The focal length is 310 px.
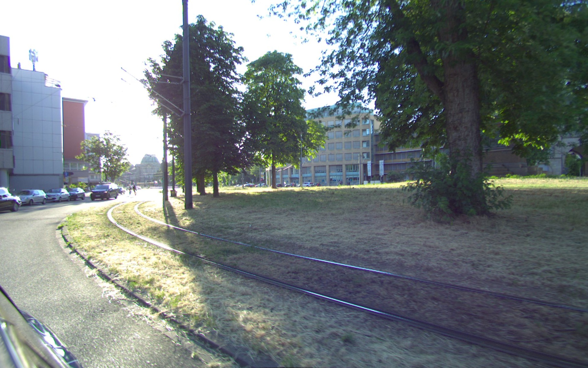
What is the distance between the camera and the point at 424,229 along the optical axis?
730 cm

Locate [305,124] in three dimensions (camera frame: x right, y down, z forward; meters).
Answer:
(1.80, -6.23, 33.79)

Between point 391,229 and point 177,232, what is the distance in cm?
665

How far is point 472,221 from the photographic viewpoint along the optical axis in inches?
295

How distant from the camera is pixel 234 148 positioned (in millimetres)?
22633

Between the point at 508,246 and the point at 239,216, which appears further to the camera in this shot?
the point at 239,216

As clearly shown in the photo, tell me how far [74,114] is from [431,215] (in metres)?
88.7

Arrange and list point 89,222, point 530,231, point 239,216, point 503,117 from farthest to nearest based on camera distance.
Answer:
1. point 89,222
2. point 239,216
3. point 503,117
4. point 530,231

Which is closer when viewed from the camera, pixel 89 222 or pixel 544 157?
pixel 544 157

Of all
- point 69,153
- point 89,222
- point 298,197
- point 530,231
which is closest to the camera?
point 530,231

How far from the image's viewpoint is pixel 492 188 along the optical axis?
7460 mm

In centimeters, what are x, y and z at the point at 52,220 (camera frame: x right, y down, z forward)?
(-1165, 181, 1501)

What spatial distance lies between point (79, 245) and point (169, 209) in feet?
32.3

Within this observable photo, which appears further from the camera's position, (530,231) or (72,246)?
(72,246)

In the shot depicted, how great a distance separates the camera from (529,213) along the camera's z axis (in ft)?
26.9

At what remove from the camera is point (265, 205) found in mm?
15617

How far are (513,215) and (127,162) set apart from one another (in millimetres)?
78437

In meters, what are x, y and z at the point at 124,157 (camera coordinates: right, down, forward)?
(-37.53, -5.63, 69.38)

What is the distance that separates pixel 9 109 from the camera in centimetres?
3905

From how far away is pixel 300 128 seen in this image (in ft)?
113

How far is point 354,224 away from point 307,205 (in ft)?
16.6

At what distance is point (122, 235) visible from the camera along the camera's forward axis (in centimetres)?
975

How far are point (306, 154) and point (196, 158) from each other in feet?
54.0
